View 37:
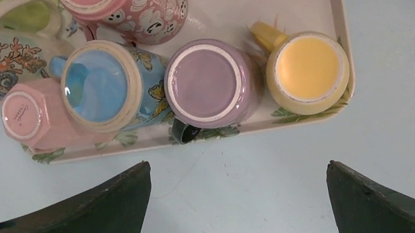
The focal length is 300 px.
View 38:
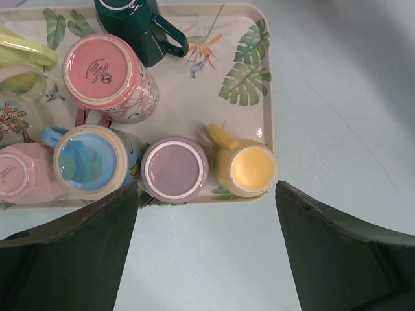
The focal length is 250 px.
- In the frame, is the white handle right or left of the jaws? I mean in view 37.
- left
